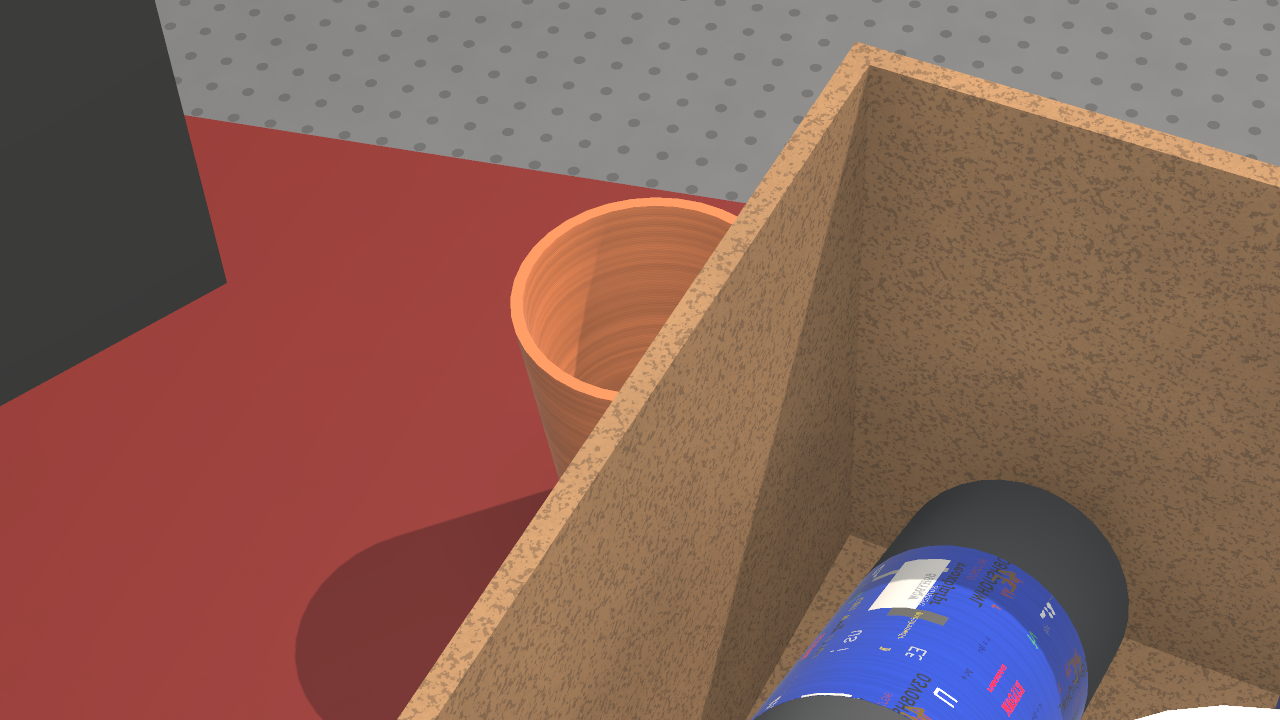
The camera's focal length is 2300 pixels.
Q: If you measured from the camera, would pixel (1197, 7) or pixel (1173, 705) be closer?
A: pixel (1173, 705)
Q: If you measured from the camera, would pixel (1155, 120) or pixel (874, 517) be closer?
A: pixel (874, 517)
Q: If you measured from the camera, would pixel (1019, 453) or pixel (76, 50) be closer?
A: pixel (76, 50)
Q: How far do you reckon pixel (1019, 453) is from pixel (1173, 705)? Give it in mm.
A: 79
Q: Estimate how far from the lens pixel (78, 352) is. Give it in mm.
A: 473
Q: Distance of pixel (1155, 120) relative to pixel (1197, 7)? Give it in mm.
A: 134
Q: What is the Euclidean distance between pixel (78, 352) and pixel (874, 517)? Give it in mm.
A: 229
